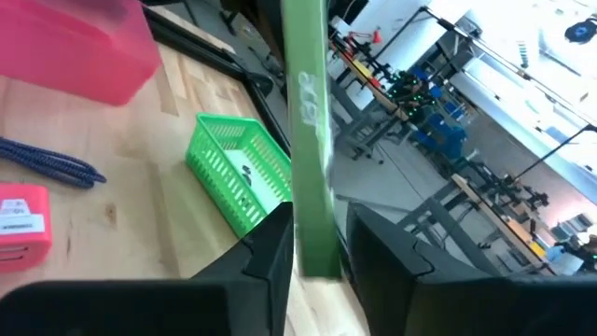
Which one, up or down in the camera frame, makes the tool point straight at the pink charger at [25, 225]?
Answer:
down
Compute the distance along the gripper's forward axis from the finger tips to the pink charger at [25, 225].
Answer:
about 4.9 centimetres
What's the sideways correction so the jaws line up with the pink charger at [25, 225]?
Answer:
16.2 centimetres left
